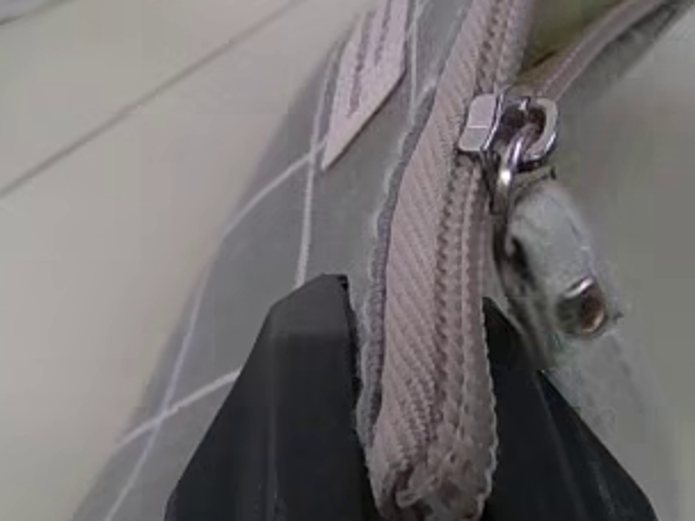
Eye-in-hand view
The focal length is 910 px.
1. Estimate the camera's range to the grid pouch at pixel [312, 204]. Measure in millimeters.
Maybe 133 millimeters.
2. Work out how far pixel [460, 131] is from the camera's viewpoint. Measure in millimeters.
Looks like 81 millimeters.
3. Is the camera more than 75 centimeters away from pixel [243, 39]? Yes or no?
No
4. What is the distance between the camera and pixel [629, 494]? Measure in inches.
About 2.5 inches from the camera.
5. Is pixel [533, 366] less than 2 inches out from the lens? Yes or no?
No
